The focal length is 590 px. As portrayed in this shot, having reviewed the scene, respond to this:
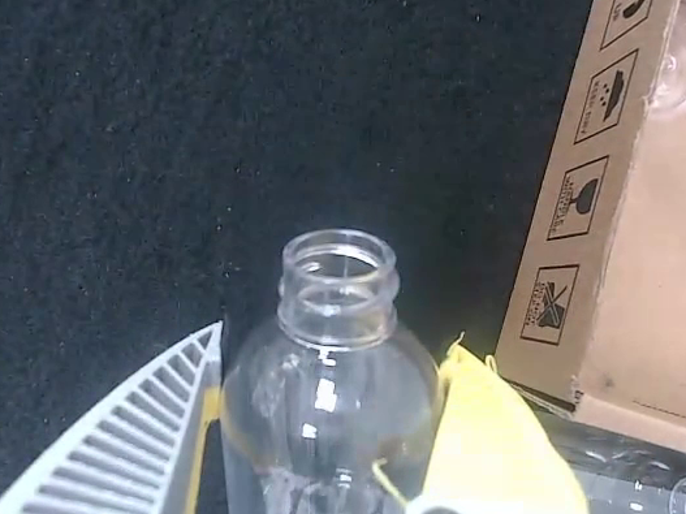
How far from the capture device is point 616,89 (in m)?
0.170

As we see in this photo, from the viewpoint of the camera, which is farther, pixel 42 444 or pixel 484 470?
pixel 42 444

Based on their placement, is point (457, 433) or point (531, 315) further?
point (531, 315)

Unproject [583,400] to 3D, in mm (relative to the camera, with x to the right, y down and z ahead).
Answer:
(56, 33, 143)

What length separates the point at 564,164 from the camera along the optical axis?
0.189m

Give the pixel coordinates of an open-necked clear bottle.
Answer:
(333, 385)

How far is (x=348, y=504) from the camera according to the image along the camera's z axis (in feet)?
0.350

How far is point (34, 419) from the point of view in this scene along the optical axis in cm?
17.5

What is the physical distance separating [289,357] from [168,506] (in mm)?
34

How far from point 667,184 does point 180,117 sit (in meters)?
0.165

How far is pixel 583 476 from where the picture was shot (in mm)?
174

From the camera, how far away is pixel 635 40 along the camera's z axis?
168 mm

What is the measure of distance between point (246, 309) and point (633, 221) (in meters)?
0.134

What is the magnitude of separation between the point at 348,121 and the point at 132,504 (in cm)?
14.1

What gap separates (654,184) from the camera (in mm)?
211

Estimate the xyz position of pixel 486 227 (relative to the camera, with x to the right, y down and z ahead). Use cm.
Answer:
(4.7, -1.0, 20.0)

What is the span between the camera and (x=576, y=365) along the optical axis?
14.8 cm
